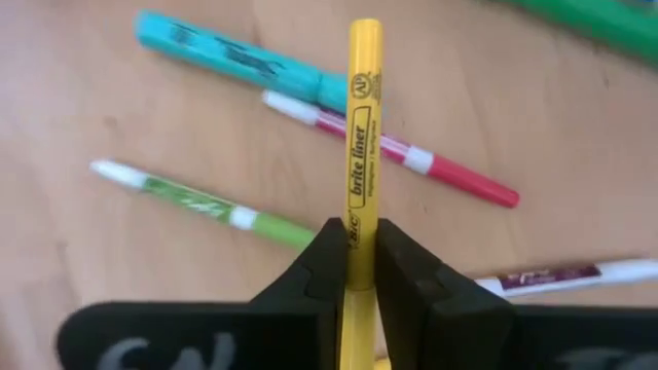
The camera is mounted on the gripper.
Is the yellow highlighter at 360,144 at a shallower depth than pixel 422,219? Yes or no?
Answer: Yes
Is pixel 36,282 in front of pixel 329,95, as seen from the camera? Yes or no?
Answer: No
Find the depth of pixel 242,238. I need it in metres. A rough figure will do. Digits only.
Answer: 0.18
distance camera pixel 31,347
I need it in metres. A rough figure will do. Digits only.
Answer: 0.19
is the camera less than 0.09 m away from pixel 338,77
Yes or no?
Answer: No
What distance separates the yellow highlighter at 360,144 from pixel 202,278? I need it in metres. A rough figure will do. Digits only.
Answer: 0.13
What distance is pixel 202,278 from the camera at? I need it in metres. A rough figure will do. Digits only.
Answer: 0.18
